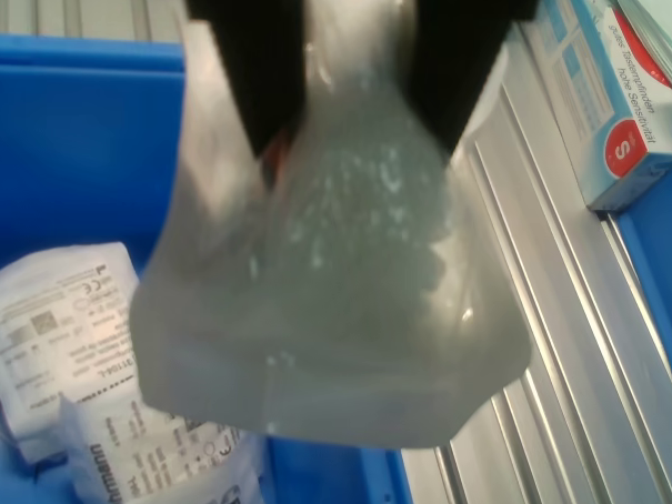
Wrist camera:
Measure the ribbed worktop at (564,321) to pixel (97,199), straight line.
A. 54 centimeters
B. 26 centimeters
B
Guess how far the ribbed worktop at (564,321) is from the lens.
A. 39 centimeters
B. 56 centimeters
A
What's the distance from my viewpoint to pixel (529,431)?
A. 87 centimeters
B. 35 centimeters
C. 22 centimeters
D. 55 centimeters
B
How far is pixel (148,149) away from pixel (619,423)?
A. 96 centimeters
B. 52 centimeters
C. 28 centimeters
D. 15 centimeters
C
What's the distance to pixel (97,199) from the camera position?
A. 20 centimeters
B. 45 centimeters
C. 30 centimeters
C
